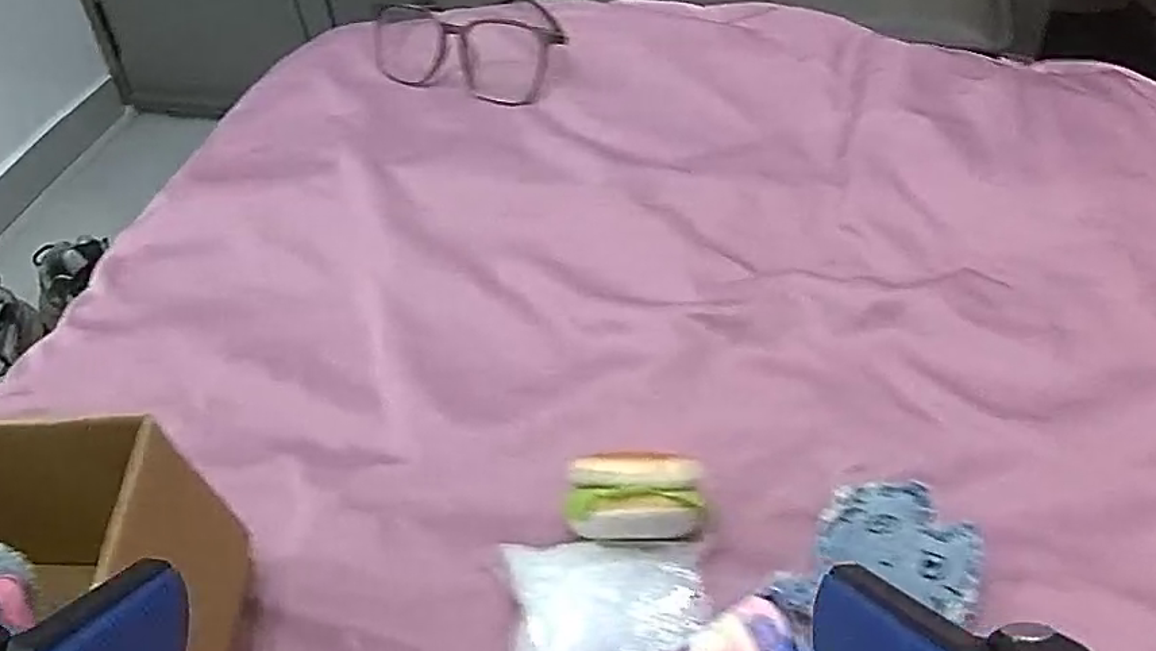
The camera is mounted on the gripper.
I'm about to grab the toy hamburger. How wide is it? 3.1 centimetres
how long the toy hamburger is? 4.9 centimetres
Compute the depth of the toy hamburger in camera coordinates. 33.6 centimetres
need distance the toy hamburger at x=628, y=495 to the cardboard box at x=88, y=495 20.3 centimetres
